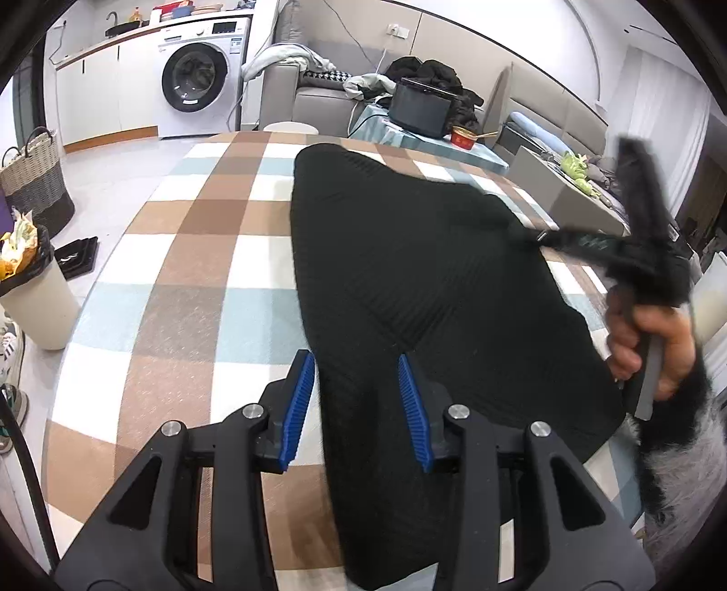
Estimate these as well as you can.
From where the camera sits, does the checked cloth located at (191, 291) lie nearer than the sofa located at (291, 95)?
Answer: yes
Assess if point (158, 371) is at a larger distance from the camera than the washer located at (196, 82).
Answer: no
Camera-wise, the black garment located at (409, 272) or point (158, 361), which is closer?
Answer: point (158, 361)
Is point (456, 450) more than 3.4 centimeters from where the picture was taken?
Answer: yes
